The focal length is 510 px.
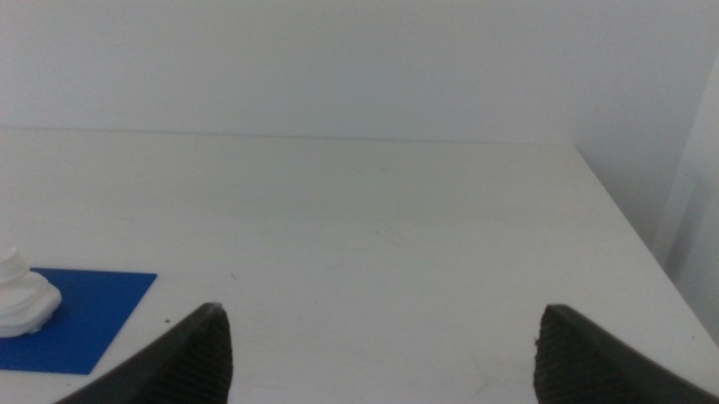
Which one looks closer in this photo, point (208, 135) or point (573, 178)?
point (573, 178)

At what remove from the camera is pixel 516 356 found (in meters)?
0.317

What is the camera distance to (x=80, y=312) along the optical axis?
0.352 metres

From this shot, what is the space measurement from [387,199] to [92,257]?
0.867 feet

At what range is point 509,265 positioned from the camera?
0.402m

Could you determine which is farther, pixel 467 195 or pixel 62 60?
pixel 62 60

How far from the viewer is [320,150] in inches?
24.01

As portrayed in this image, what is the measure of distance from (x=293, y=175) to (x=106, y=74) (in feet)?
0.926

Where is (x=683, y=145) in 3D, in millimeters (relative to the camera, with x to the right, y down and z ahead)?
(404, -72, 621)

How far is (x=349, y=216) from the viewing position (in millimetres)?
472

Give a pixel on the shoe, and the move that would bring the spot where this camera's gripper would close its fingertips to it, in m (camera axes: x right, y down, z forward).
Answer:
(23, 296), offset (-0.221, 0.028, 0.212)

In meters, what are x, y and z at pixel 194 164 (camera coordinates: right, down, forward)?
(-0.177, -0.045, 0.573)

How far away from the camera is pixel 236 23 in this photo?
0.586m

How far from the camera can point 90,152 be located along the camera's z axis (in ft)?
1.987

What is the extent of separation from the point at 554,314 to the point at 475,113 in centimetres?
53.6

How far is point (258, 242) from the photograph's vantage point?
43.1 centimetres

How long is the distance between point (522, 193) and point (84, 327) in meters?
0.401

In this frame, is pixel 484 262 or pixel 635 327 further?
pixel 484 262

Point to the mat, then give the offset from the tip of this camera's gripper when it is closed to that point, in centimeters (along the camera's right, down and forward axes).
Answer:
(91,309), offset (-18.9, 4.1, 23.7)
